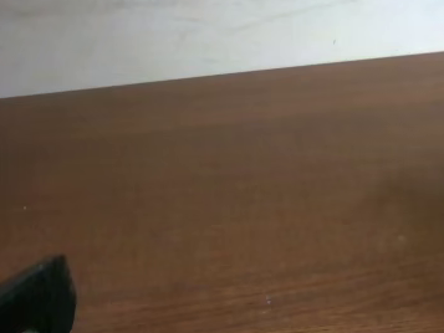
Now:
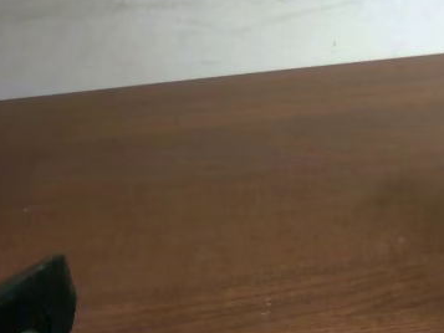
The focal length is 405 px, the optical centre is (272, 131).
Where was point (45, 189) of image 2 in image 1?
[44, 187]
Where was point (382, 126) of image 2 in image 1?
[382, 124]
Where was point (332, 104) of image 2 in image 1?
[332, 103]
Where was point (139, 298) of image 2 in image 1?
[139, 297]
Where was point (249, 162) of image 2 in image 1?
[249, 160]
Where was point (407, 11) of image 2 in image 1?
[407, 9]
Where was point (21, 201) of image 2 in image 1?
[21, 200]
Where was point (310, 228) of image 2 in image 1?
[309, 226]
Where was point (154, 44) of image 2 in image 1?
[154, 42]
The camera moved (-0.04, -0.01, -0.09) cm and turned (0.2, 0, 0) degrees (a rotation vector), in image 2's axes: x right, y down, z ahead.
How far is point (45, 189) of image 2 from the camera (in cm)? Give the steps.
Match in image 1: (44, 187)
Lens distortion: small
With the camera's turn undone = (44, 187) rotated by (-0.2, 0, 0) degrees = (44, 188)
Disparity in x = 44 − 45 = -1 px, too small to triangulate
Depth ≈ 41.8 cm
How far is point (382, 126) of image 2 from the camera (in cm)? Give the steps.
Match in image 1: (382, 124)
Lens distortion: small
With the camera's turn undone = (382, 124) rotated by (-0.2, 0, 0) degrees = (382, 125)
Disparity in y = 125 − 126 = -1 px, too small to triangulate
Depth ≈ 46.3 cm
